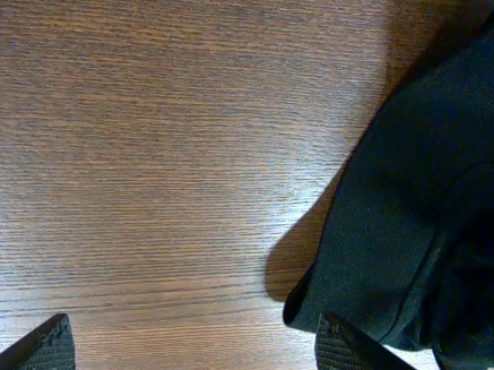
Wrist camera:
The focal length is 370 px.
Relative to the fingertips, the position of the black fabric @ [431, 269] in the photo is higher.
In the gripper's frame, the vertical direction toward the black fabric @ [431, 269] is down.
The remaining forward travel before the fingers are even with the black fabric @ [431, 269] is 10.1 cm.
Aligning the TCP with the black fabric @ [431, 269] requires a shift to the right.
